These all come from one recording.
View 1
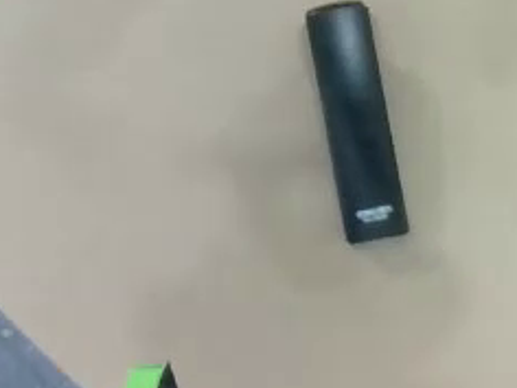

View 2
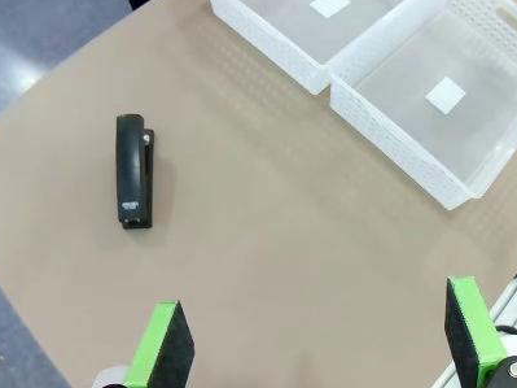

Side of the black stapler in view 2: left.
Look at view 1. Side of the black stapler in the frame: right.
